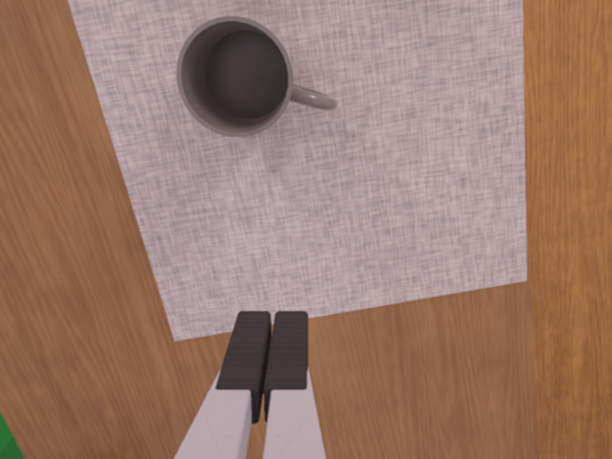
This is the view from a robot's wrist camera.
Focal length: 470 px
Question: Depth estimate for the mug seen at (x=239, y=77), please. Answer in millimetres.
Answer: 394 millimetres

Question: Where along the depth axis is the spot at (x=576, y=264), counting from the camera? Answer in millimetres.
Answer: 1408 millimetres

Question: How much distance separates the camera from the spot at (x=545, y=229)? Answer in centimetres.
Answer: 136.7 centimetres

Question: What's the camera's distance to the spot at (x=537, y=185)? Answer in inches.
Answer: 52.0 inches

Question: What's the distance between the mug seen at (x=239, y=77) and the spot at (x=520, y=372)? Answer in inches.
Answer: 16.6 inches

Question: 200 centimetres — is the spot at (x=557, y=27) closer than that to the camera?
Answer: Yes

